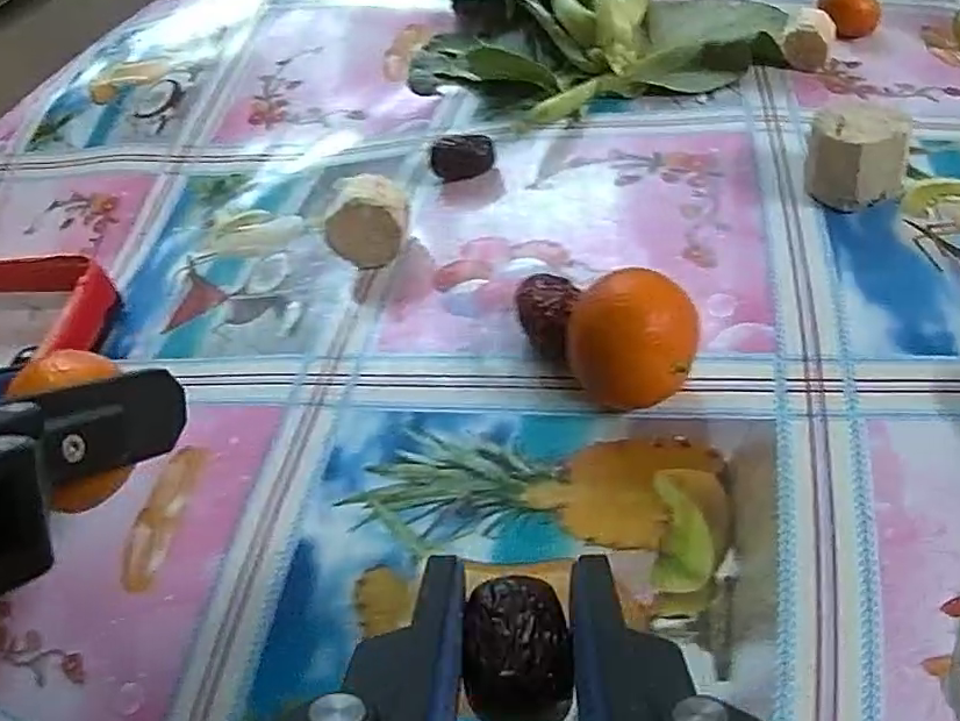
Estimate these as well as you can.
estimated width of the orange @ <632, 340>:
3.1 cm
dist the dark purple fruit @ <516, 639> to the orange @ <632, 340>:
8.1 cm
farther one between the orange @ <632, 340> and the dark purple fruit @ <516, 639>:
The orange
